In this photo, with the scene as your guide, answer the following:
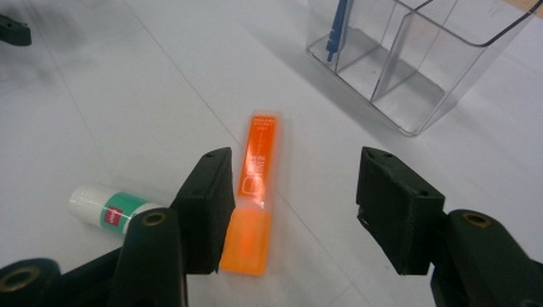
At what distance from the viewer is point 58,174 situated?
21.1 cm

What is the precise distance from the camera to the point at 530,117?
0.694 feet

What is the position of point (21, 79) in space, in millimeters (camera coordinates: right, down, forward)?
(-236, -69, 261)

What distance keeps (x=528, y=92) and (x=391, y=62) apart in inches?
5.26

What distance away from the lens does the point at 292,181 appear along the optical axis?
7.79 inches

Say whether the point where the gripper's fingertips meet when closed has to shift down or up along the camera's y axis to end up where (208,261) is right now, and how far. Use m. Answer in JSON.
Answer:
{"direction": "down", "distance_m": 0.022}

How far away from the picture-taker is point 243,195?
0.578 feet

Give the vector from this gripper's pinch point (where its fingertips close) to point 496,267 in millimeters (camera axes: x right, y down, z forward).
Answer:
(33, 15, -61)

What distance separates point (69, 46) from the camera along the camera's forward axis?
0.919 feet

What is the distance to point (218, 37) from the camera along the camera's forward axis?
0.274m

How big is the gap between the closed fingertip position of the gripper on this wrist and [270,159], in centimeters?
7.7

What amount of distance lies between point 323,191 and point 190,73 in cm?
15.9

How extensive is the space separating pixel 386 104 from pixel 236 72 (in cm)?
13.0

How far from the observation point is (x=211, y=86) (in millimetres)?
244

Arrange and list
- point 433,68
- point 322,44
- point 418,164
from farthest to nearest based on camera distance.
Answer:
point 322,44 → point 418,164 → point 433,68

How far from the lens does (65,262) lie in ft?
0.591

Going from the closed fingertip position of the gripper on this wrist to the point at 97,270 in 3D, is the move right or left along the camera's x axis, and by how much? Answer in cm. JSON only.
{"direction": "left", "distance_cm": 4.5}

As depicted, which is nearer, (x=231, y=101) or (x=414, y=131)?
(x=414, y=131)

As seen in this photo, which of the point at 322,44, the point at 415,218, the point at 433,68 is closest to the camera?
the point at 415,218

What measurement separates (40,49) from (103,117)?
12.5 centimetres

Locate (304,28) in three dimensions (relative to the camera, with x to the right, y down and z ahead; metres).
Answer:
(0.033, -0.122, 0.272)

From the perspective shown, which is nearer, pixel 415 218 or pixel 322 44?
pixel 415 218

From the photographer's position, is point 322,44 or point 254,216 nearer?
point 254,216

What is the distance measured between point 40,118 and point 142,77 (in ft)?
0.300

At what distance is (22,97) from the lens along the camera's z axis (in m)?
0.250

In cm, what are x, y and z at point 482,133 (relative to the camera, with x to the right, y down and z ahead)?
(15.8, -1.4, 20.7)

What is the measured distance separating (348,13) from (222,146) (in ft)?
0.426
